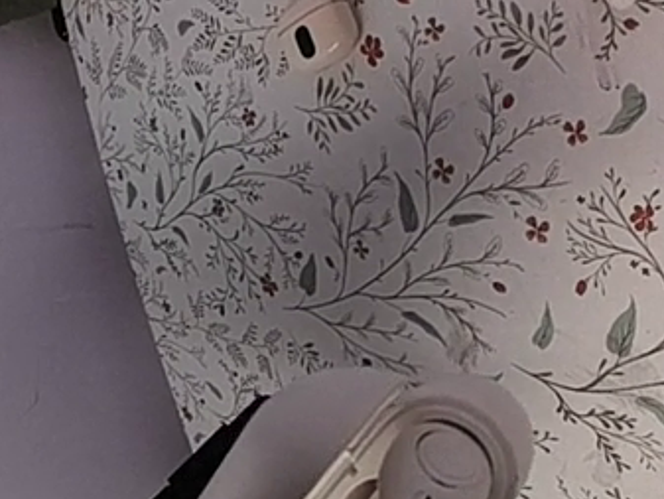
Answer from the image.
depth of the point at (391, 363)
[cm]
43.3 cm.

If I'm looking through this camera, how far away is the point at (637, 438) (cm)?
31.1 cm.

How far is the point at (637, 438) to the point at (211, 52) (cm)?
38.0 cm.

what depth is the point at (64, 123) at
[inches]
28.1 in.

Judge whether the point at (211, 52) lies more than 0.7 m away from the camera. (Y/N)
N.

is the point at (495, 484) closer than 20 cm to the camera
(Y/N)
Y.

